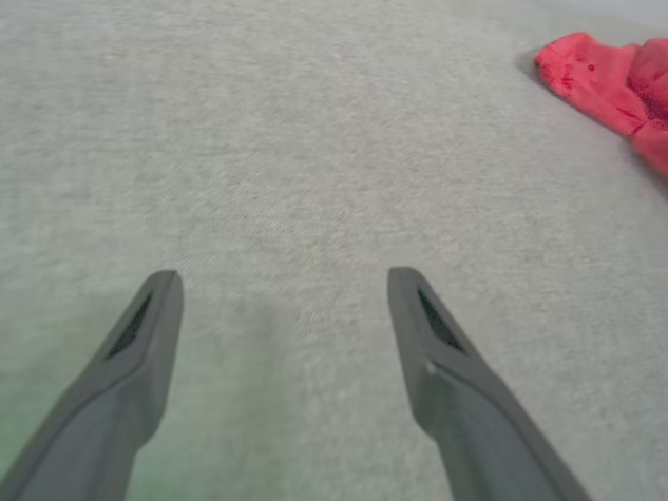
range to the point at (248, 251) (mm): 160
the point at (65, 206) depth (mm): 143
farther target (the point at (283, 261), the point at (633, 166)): point at (633, 166)
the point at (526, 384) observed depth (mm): 180
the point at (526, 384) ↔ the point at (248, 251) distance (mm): 104
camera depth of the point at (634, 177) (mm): 282
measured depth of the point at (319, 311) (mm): 160
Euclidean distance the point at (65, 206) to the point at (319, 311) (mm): 81
